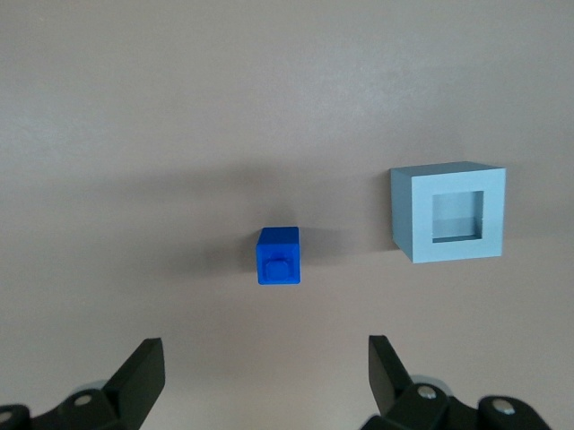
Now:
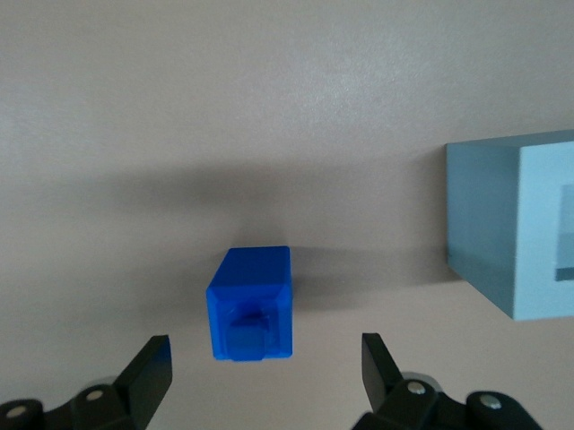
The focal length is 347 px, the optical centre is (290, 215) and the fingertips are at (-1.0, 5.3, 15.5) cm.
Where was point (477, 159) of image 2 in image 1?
[400, 180]
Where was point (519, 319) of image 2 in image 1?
[415, 262]
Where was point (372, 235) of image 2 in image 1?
[348, 221]
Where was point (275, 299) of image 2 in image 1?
[291, 251]
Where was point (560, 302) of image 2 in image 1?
[435, 253]
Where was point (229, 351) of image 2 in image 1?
[267, 278]
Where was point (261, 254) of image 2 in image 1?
[282, 230]
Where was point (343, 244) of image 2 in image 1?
[331, 226]
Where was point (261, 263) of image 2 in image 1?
[283, 234]
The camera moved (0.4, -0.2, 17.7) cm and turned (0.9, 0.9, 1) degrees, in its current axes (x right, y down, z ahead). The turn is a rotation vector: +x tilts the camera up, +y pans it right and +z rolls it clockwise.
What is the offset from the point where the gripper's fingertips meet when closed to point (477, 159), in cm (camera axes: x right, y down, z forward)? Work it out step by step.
In image 1: (400, 180)
Lens distortion: small
With the camera's turn undone = (400, 180) rotated by (-0.9, -0.9, -1) degrees = (393, 184)
Disparity in x = 393 − 477 = -84 px
Pixels from centre = 393 − 290 = 103 px
Depth = (focal length × move right − pixels from centre × move ahead) / disparity = (347 × 0.4 − 103 × 17.7) / (-84) = (138.8 − 1823.1) / (-84) = -1684.3 / (-84) = 20.1 cm
Right of the camera = (x − centre x) × depth / focal length = (477 − 290) × 20.1 / 347 = 10.8 cm
Down from the camera = (y − centre y) × depth / focal length = (159 − 215) × 20.1 / 347 = -3.2 cm
Offset = (right, down, depth) − fingertips = (10.8, -3.2, 20.1) − (-1.0, 5.3, 15.5) = (11.8, -8.5, 4.6) cm
Between the fingers? no
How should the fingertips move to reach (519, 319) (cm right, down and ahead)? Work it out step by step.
In image 1: (415, 262)
Lens distortion: small
With the camera's turn undone = (415, 262) rotated by (-0.9, -0.9, -1) degrees = (410, 265)
Disparity in x = 410 − 519 = -109 px
Pixels from centre = 410 − 290 = 120 px
Depth = (focal length × move right − pixels from centre × move ahead) / disparity = (347 × 0.4 − 120 × 17.7) / (-109) = (138.8 − 2124) / (-109) = -1985.2 / (-109) = 18.2 cm
Right of the camera ≈ 12.2 cm
Down from the camera ≈ 5.5 cm
Offset = (right, down, depth) − fingertips = (12.2, 5.5, 18.2) − (-1.0, 5.3, 15.5) = (13.2, 0.2, 2.7) cm
Between the fingers? no
